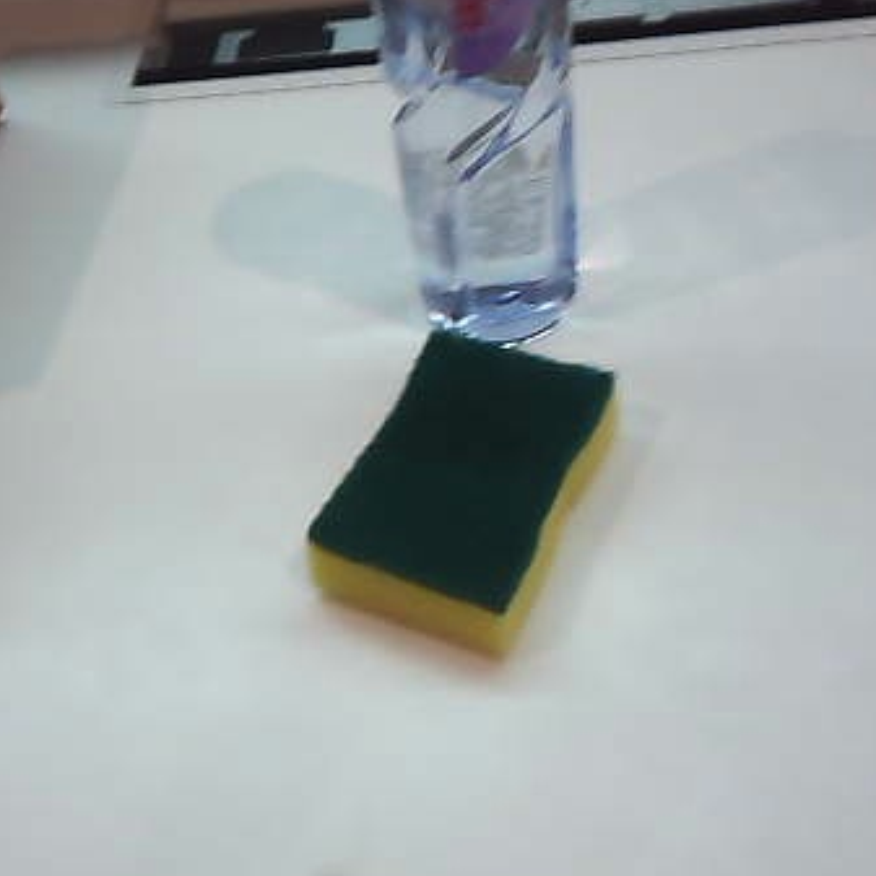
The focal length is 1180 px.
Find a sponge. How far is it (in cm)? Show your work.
Pixel: (469, 471)
Edges: (395, 621), (525, 351)
Apparent size = sqrt((525 - 395)**2 + (621 - 351)**2) = 300 px
Real size ~ 10.6 cm
Distance = focal length * real size / apparent size = 1180 * 10.6 / 300 = 41.7 cm
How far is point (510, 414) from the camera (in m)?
0.399
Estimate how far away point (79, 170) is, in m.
0.578
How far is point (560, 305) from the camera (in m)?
0.458
